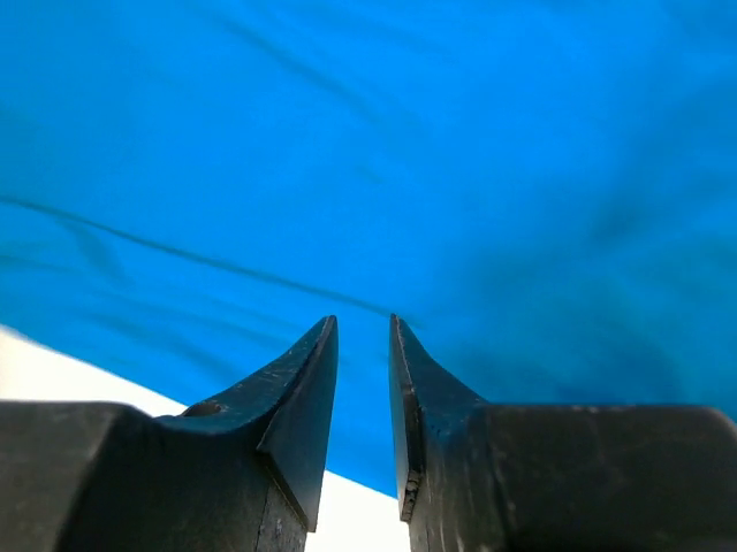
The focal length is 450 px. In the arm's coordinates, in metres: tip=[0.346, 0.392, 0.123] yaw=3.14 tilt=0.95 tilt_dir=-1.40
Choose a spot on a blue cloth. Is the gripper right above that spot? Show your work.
Blue cloth: at (502, 173)
Where the gripper would land: (415, 316)
Offset right in the image ≈ 0.048 m
Offset up in the image ≈ 0.078 m
Image right, in the arm's axes = (cos(yaw), sin(yaw)) = (cos(3.14), sin(3.14)) = (-1.000, 0.002)
Image up, in the arm's axes = (-sin(yaw), cos(yaw)) = (-0.002, -1.000)
Move = offset right * image right + offset up * image up = 0.048 * (-1.000, 0.002) + 0.078 * (-0.002, -1.000) = (-0.048, -0.078) m
Goal = tip + move = (0.346, 0.392) + (-0.048, -0.078) = (0.298, 0.314) m
Length of the move = sqrt((-0.048)^2 + (-0.078)^2) = 0.092 m
Lined up (within 0.02 m)? 0.092 >= 0.02, so no
